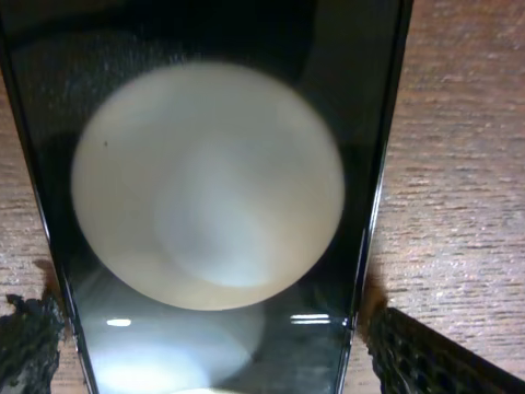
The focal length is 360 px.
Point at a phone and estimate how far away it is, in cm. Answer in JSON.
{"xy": [77, 45], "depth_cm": 6.8}
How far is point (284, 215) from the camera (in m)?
0.079
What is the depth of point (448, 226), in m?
0.088
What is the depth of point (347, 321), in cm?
9.7
